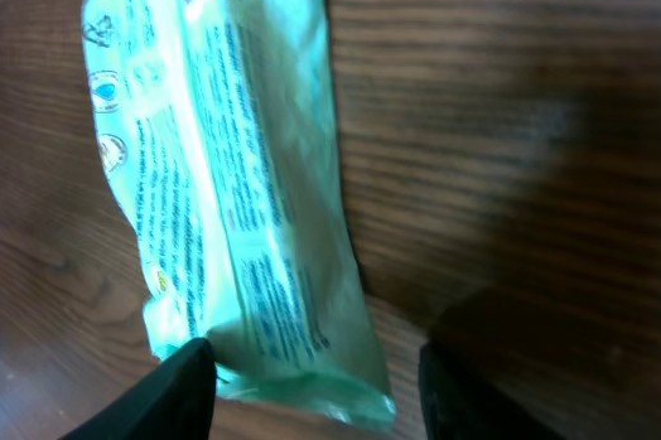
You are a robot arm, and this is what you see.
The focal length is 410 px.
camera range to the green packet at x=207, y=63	83 millimetres.
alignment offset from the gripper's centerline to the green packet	23 millimetres to the left; 64 millimetres up.
